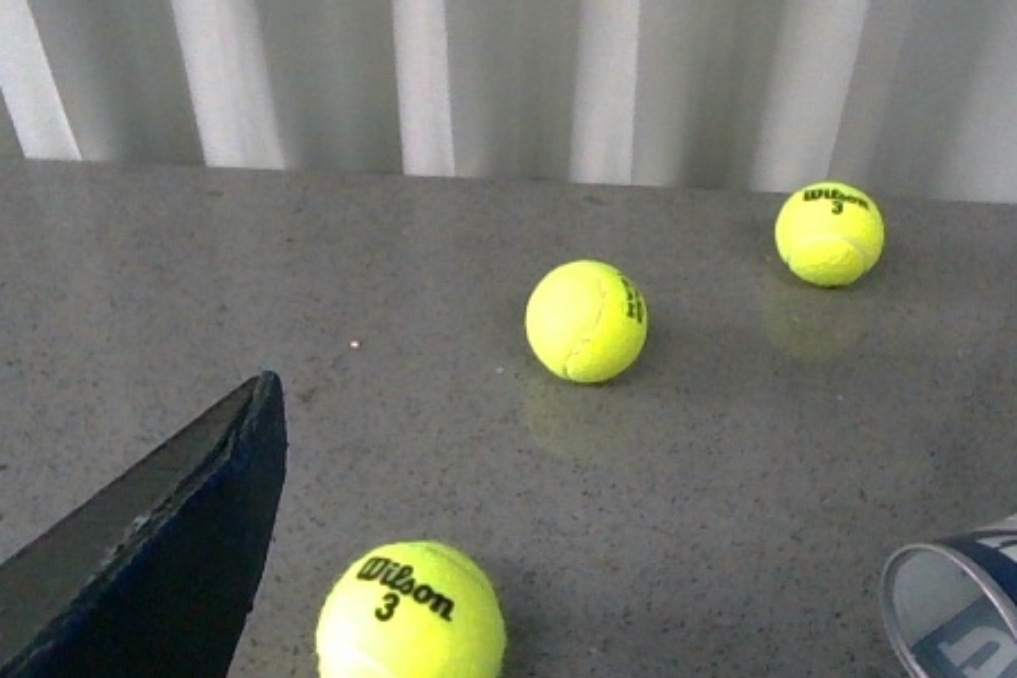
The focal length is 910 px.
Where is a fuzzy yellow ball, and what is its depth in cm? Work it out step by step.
Pixel: (412, 622)
Edge pixels: (317, 641), (505, 641)
Apparent size = 505 - 317 = 188 px
Actual size ≈ 6.6 cm
Distance from the camera = focal length · actual size / apparent size = 910 · 6.6 / 188 = 31.9 cm
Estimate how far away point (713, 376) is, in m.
0.518
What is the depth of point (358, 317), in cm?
54.3
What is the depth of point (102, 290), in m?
0.554
